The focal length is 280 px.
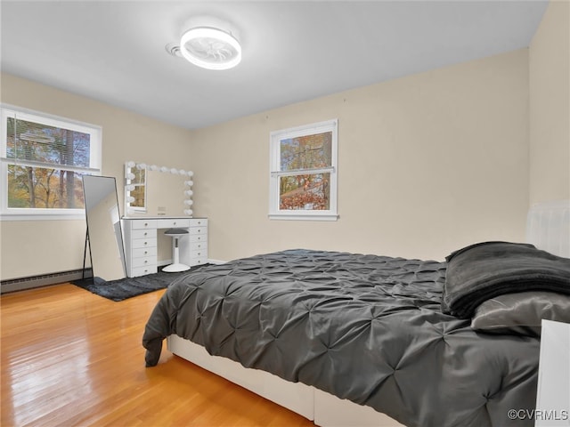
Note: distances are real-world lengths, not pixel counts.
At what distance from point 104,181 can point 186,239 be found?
1.49 meters

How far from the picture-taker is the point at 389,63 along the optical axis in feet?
9.65

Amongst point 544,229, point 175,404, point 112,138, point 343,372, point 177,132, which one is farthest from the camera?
point 177,132

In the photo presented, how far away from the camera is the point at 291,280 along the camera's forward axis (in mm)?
1633

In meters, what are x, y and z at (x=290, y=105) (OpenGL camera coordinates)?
(0.08, 1.58, -4.09)

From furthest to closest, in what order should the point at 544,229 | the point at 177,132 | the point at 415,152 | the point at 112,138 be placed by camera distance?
the point at 177,132 > the point at 112,138 > the point at 415,152 > the point at 544,229

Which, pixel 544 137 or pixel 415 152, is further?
pixel 415 152

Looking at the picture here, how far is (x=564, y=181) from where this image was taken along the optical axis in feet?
5.98

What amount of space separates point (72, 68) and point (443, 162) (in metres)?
4.15

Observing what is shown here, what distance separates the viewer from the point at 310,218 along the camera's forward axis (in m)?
3.93

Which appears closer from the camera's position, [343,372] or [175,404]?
[343,372]

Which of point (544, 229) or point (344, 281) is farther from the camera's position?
point (544, 229)

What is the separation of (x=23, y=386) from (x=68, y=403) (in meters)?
0.38

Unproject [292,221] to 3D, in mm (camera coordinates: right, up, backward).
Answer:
(111, -111, -4102)

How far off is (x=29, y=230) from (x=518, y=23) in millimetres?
5465

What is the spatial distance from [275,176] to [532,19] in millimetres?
3130

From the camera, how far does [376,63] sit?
116 inches

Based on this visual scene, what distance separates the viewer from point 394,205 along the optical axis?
328 cm

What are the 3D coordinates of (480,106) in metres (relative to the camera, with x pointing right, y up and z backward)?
(1.96, 1.08, -2.81)

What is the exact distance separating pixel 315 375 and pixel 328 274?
2.44ft

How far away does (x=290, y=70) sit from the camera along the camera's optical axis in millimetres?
3094

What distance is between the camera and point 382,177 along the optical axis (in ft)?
11.0

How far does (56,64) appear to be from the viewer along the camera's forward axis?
118 inches
